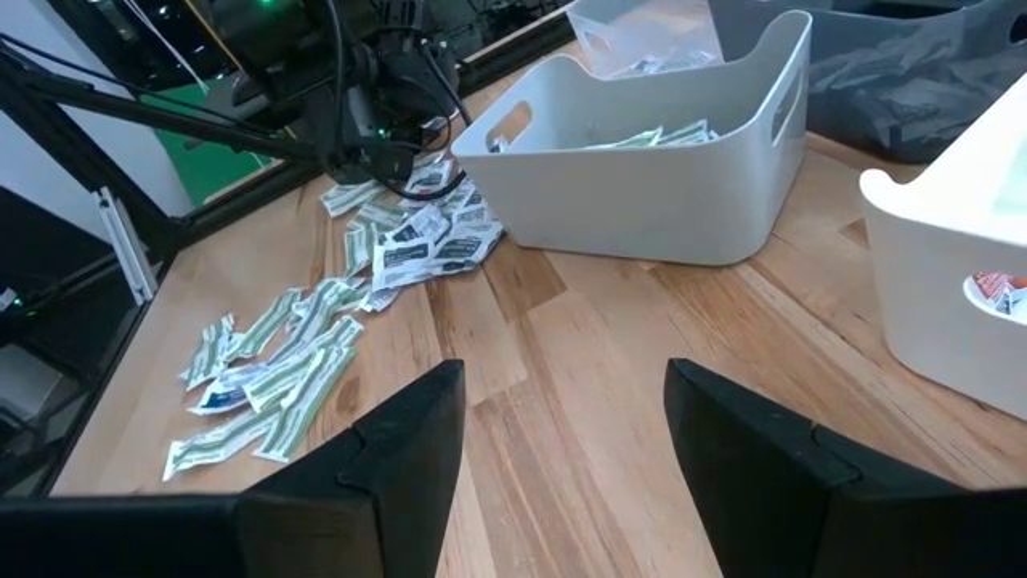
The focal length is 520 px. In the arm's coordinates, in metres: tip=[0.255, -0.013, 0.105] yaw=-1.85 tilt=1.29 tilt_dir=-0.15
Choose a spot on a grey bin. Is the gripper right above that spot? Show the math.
Grey bin: at (918, 61)
Where the gripper would land: below the picture
Offset right in the picture ≈ 0.178 m
Offset up in the picture ≈ 0.203 m
Picture right, in the arm's axes = (cos(yaw), sin(yaw)) = (cos(-1.85), sin(-1.85)) = (-0.276, -0.961)
Picture up, in the arm's axes = (-sin(yaw), cos(yaw)) = (0.961, -0.276)
Move = offset right × picture right + offset up × picture up = 0.178 × (-0.276, -0.961) + 0.203 × (0.961, -0.276) = (0.146, -0.227) m
New position = tip + move = (0.255, -0.013) + (0.146, -0.227) = (0.401, -0.240) m
Length of the move = √(0.146² + (-0.227)²) = 0.270 m
Lined up (within 0.02 m)? 0.270 ≥ 0.02, so no
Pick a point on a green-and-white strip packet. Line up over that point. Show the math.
Green-and-white strip packet: at (209, 363)
Where the gripper would land: below the picture
Offset right in the picture ≈ -0.340 m
Offset up in the picture ≈ 0.220 m
Picture right, in the arm's axes = (cos(yaw), sin(yaw)) = (cos(-1.85), sin(-1.85)) = (-0.276, -0.961)
Picture up, in the arm's axes = (-sin(yaw), cos(yaw)) = (0.961, -0.276)
Move = offset right × picture right + offset up × picture up = -0.340 × (-0.276, -0.961) + 0.220 × (0.961, -0.276) = (0.305, 0.266) m
New position = tip + move = (0.255, -0.013) + (0.305, 0.266) = (0.560, 0.253) m
Length of the move = √(0.305² + 0.266²) = 0.405 m
Lined up before the move (within 0.02 m)? 0.405 ≥ 0.02, so no
